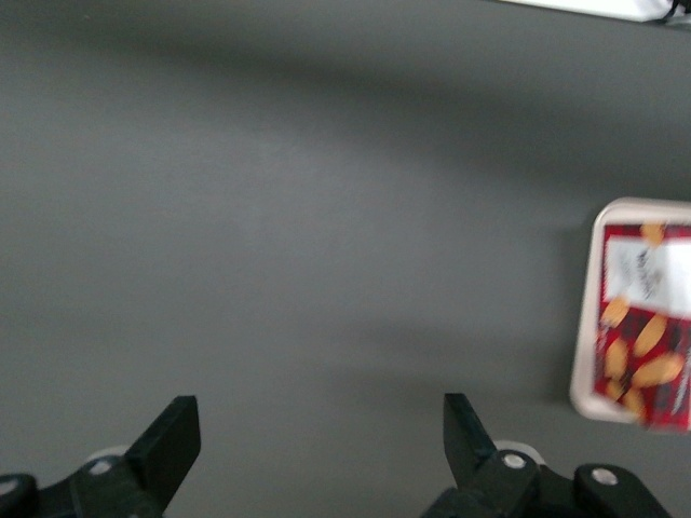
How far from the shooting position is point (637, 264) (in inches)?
18.14

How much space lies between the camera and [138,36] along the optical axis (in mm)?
513

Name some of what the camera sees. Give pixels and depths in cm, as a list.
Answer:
- tray (583, 345): 51.9 cm

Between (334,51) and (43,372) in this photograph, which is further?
(43,372)

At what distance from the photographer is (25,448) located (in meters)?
0.55

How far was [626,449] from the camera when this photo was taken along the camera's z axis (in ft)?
1.74

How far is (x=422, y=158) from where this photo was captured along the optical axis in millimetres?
513

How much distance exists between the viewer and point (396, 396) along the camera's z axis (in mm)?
533

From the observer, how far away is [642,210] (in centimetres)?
50.7

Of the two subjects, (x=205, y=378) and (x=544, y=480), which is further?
(x=205, y=378)

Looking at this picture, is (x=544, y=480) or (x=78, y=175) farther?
(x=78, y=175)

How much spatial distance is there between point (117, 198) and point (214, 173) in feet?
0.42

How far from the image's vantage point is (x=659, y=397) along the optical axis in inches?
16.59

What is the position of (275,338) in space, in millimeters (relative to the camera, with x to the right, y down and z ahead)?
(-92, 94, 532)

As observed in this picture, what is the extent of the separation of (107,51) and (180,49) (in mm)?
92

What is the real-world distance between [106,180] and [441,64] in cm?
44.0

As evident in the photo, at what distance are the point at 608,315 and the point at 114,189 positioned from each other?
2.056 feet

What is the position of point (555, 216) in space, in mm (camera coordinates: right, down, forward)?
(255, -60, 514)
